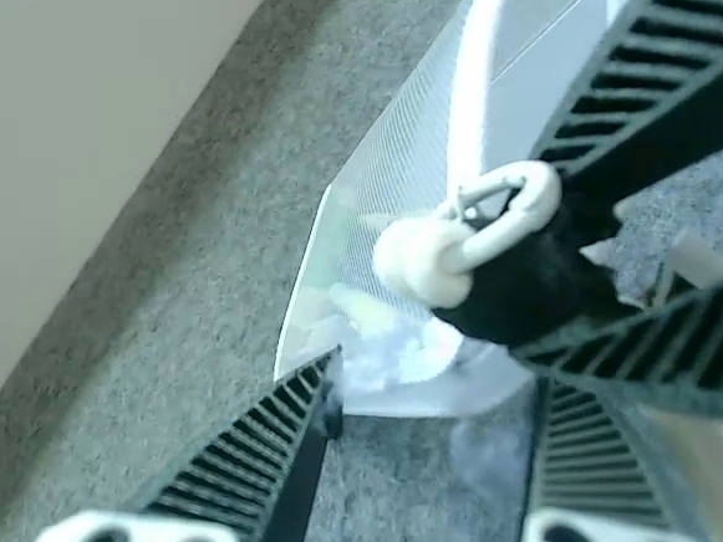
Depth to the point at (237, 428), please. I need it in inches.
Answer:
3.9 in, roughly.
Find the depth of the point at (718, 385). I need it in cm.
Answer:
Somewhere near 6.4 cm.
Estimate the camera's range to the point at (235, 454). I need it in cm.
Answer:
It's about 9.4 cm away.
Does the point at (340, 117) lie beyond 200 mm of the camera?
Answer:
Yep.
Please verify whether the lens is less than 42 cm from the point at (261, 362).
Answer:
Yep.
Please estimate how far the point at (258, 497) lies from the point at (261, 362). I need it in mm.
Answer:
246 mm
